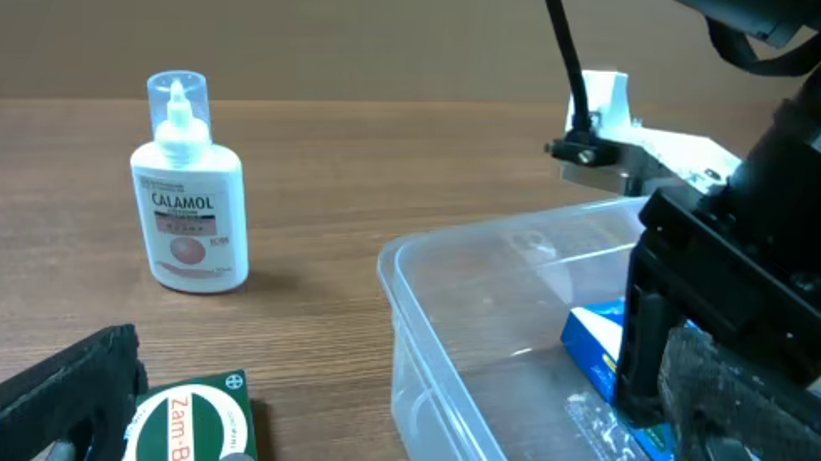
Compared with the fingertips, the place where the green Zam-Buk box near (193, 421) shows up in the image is lower.
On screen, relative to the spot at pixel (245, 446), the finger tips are higher.
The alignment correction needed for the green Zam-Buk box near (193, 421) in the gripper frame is 9.2 centimeters left and 13.5 centimeters down.
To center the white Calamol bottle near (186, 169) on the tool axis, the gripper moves 11.8 centimeters left and 6.1 centimeters down.
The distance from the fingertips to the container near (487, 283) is 20.2 centimeters.
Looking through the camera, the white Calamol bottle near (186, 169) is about 29.5 centimeters away.
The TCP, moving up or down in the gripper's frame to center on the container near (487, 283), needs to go 11.3 centimeters down.
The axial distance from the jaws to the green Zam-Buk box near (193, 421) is 9.2 centimeters.
